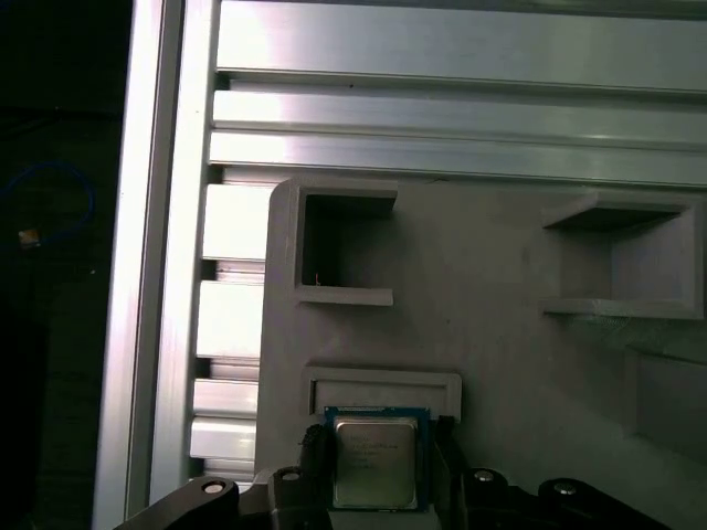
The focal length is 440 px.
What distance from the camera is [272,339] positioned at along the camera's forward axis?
174mm

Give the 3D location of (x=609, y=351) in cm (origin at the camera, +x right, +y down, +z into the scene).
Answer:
(10.1, 3.2, 17.1)

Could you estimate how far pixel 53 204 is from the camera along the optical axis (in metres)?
1.07

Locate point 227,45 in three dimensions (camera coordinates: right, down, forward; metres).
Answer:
(-0.054, -0.098, 0.188)

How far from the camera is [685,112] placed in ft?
0.60

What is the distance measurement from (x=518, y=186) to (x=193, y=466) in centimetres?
17.9

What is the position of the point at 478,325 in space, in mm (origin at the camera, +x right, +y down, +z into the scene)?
(50, 21, 173)

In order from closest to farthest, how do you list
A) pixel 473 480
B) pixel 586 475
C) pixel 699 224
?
1. pixel 473 480
2. pixel 699 224
3. pixel 586 475

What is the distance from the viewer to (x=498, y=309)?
17.3 centimetres

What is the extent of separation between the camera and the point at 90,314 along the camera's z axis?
3.442 ft

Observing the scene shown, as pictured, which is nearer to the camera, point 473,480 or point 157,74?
point 473,480

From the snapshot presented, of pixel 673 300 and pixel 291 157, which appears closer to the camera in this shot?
pixel 673 300

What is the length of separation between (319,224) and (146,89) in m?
0.10

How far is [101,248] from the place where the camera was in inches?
41.69

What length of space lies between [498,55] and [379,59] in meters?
0.05

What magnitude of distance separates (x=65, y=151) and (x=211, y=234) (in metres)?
1.14

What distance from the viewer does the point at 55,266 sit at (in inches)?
41.69

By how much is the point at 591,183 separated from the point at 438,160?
6.5cm

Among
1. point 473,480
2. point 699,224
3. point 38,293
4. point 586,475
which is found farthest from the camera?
point 38,293

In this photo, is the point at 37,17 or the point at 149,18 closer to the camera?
the point at 149,18

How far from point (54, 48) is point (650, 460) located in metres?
1.42

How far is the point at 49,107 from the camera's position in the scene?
3.560 ft

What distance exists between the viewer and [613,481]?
0.552ft
